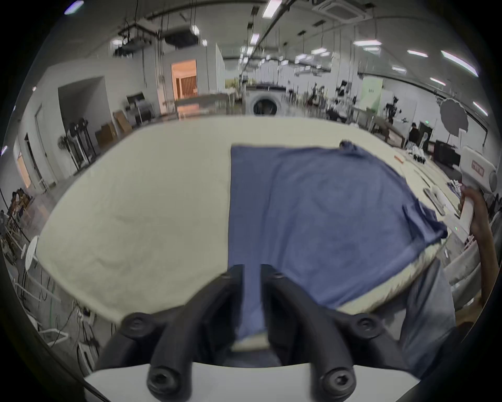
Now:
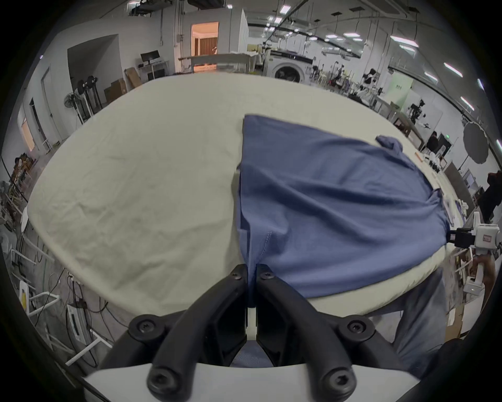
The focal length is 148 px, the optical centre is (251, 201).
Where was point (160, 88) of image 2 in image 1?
[150, 137]
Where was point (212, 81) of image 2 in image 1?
[196, 127]
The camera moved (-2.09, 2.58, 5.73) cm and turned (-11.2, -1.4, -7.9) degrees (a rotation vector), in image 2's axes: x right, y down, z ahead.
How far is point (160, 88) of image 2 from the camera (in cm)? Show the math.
In image 1: (150, 137)
Lens distortion: too large to triangulate
Depth ~ 48.3 cm
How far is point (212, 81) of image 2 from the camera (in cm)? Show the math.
In image 1: (196, 127)
Lens distortion: too large to triangulate
Depth ~ 53.7 cm
